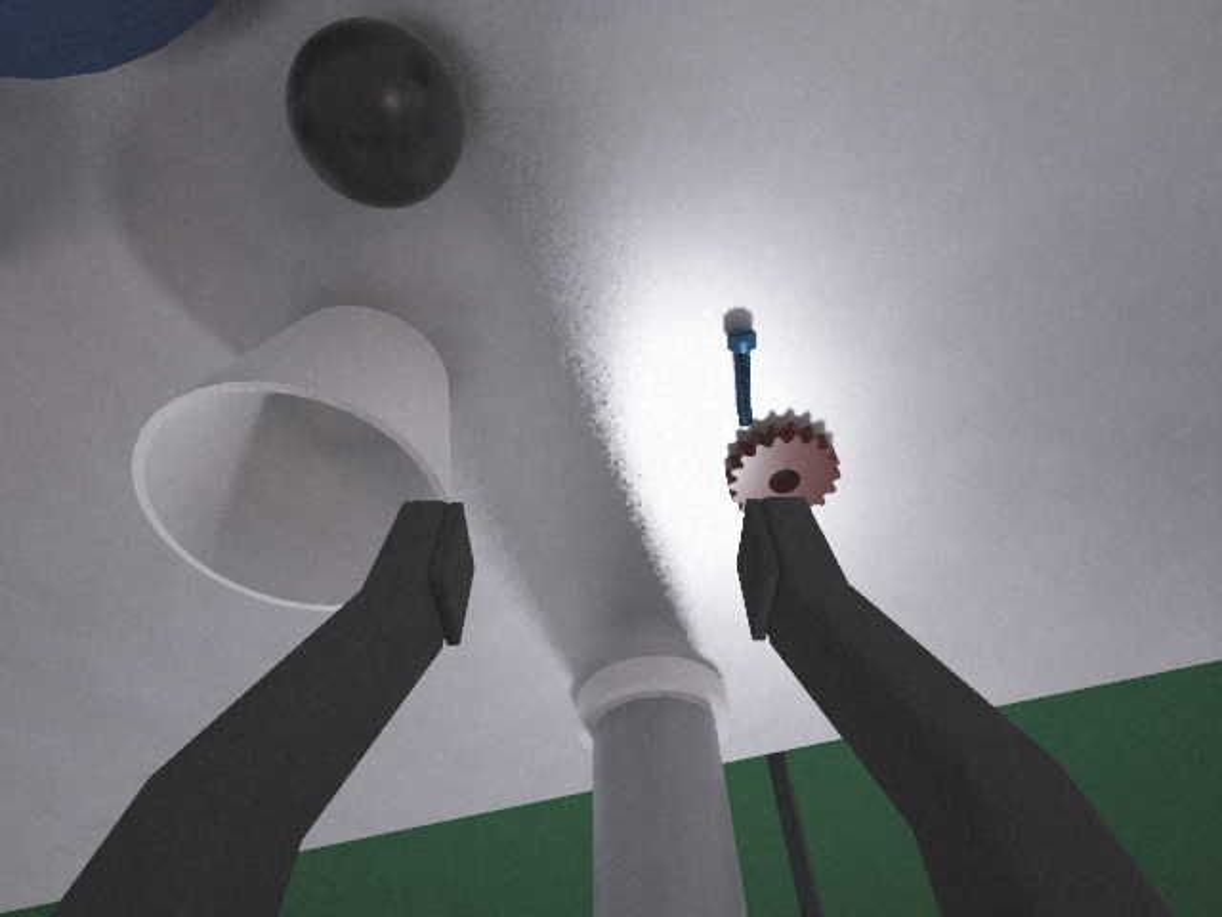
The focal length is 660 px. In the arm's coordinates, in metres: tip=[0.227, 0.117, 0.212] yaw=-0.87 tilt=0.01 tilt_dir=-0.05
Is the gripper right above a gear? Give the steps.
Gear: pixel (783, 453)
Where the gripper would land: (598, 254)
Offset right in the image ≈ 0.075 m
Offset up in the image ≈ -0.082 m
Image right, in the arm's axes = (cos(yaw), sin(yaw)) = (cos(-0.87), sin(-0.87)) = (0.645, -0.764)
Image up, in the arm's axes = (-sin(yaw), cos(yaw)) = (0.764, 0.645)
Move = offset right · image right + offset up · image up = 0.075 · (0.645, -0.764) + (-0.082) · (0.764, 0.645) = (-0.014, -0.110) m
Goal = tip + move = (0.227, 0.117) + (-0.014, -0.110) = (0.213, 0.007) m
Length of the move = √((-0.014)² + (-0.110)²) = 0.111 m
Lined up (within 0.02 m)? 0.111 ≥ 0.02, so no
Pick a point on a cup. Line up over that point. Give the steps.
Cup: pixel (296, 461)
Where the gripper would land: (598, 254)
Offset right in the image ≈ -0.117 m
Offset up in the image ≈ -0.070 m
Image right, in the arm's axes = (cos(yaw), sin(yaw)) = (cos(-0.87), sin(-0.87)) = (0.645, -0.764)
Image up, in the arm's axes = (-sin(yaw), cos(yaw)) = (0.764, 0.645)
Move = offset right · image right + offset up · image up = -0.117 · (0.645, -0.764) + (-0.070) · (0.764, 0.645) = (-0.129, 0.044) m
Goal = tip + move = (0.227, 0.117) + (-0.129, 0.044) = (0.098, 0.161) m
Length of the move = √((-0.129)² + 0.044²) = 0.136 m
Lined up before moving (within 0.02 m)? 0.136 ≥ 0.02, so no
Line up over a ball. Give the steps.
Ball: pixel (375, 113)
Where the gripper would land: (598, 254)
Offset right in the image ≈ -0.054 m
Offset up in the image ≈ 0.054 m
Image right, in the arm's axes = (cos(yaw), sin(yaw)) = (cos(-0.87), sin(-0.87)) = (0.645, -0.764)
Image up, in the arm's axes = (-sin(yaw), cos(yaw)) = (0.764, 0.645)
Move = offset right · image right + offset up · image up = -0.054 · (0.645, -0.764) + 0.054 · (0.764, 0.645) = (0.006, 0.076) m
Goal = tip + move = (0.227, 0.117) + (0.006, 0.076) = (0.233, 0.193) m
Length of the move = √(0.006² + 0.076²) = 0.076 m
Lined up before moving (within 0.02 m)? 0.076 ≥ 0.02, so no
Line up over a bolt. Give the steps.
Bolt: pixel (743, 386)
Where the gripper would land: (598, 254)
Offset right in the image ≈ 0.056 m
Offset up in the image ≈ -0.050 m
Image right, in the arm's axes = (cos(yaw), sin(yaw)) = (cos(-0.87), sin(-0.87)) = (0.645, -0.764)
Image up, in the arm's axes = (-sin(yaw), cos(yaw)) = (0.764, 0.645)
Move = offset right · image right + offset up · image up = 0.056 · (0.645, -0.764) + (-0.050) · (0.764, 0.645) = (-0.002, -0.075) m
Goal = tip + move = (0.227, 0.117) + (-0.002, -0.075) = (0.225, 0.042) m
Length of the move = √((-0.002)² + (-0.075)²) = 0.075 m
Lined up before moving (within 0.02 m)? 0.075 ≥ 0.02, so no
